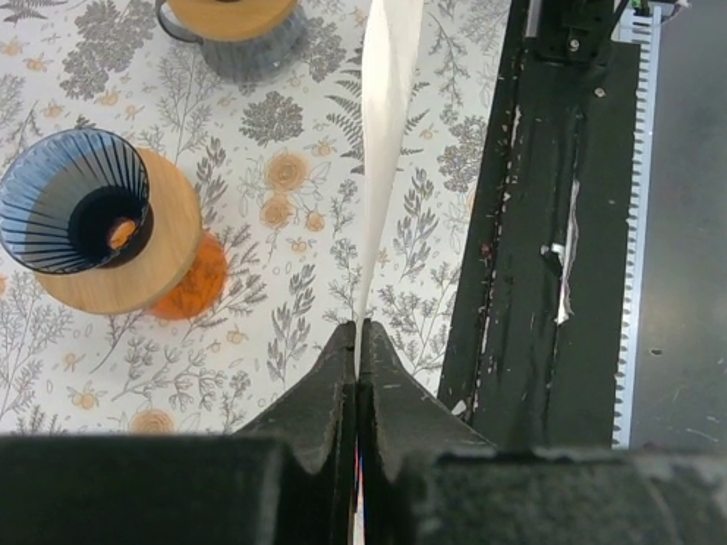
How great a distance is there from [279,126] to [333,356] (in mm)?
473

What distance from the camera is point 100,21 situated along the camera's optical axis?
1.980 feet

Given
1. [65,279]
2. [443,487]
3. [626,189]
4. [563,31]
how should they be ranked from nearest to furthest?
[443,487]
[65,279]
[626,189]
[563,31]

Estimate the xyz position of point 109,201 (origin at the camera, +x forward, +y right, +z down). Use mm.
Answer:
(401, -178, -50)

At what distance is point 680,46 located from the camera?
55.2 centimetres

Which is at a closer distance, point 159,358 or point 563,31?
point 159,358

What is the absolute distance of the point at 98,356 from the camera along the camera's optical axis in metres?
0.51

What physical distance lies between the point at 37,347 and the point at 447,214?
1.285 ft

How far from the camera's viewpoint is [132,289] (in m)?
0.38

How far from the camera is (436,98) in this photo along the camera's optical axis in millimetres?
556

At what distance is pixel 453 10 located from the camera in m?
0.58

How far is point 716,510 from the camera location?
0.03 meters

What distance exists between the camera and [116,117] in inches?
22.55

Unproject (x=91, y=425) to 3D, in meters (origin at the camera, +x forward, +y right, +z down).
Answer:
(0.498, -0.236, 0.133)

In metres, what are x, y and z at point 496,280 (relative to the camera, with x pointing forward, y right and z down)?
(0.507, 0.117, 0.007)

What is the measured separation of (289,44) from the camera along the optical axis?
54.8 cm

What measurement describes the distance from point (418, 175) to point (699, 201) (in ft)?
0.83

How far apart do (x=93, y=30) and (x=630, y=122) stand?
55.5cm

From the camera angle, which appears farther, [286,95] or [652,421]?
[286,95]

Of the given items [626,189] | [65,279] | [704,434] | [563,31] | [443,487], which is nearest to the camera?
[443,487]

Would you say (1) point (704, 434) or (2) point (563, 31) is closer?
(1) point (704, 434)

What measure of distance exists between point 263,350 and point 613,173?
13.99 inches

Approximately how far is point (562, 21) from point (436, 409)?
22.25 inches
